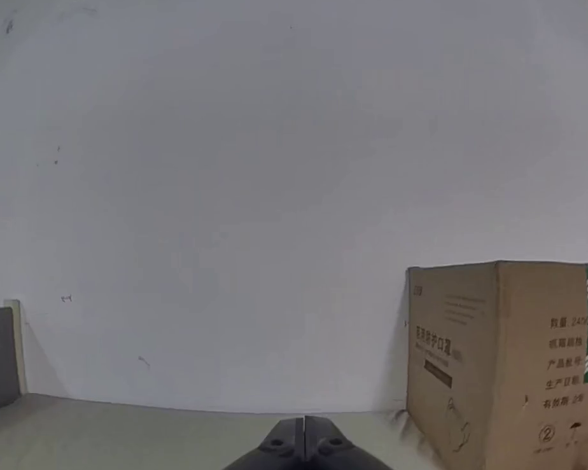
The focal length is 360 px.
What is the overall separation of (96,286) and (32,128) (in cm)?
80.2

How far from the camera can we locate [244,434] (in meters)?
0.942

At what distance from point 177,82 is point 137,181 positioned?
0.417 m

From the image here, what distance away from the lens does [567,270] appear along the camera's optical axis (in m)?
0.580

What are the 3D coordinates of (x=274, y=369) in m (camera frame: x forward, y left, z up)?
(1.164, 0.067, -0.456)

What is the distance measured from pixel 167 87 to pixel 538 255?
1583 millimetres

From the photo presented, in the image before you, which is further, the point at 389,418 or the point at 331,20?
the point at 331,20

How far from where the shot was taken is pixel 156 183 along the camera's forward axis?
49.22 inches

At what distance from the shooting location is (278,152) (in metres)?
1.259

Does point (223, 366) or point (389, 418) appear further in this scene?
point (223, 366)

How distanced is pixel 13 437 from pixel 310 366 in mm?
992

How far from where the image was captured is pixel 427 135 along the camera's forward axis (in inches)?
49.56

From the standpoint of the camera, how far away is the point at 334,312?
118.8 cm

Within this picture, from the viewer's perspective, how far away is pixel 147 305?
119.6 centimetres

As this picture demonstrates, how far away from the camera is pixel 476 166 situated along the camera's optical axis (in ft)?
4.074

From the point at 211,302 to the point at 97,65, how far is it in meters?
1.135

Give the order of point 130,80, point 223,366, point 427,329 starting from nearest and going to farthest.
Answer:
point 427,329, point 223,366, point 130,80

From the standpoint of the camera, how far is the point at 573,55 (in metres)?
1.326

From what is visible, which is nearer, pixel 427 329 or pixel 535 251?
pixel 427 329

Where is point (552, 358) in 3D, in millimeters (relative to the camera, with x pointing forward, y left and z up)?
(558, -507, -228)

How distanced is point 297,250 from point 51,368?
1.087 metres

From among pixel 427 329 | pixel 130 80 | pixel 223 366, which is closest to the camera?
pixel 427 329

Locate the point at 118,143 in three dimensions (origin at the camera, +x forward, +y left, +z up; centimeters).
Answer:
(127.3, 67.6, 36.6)
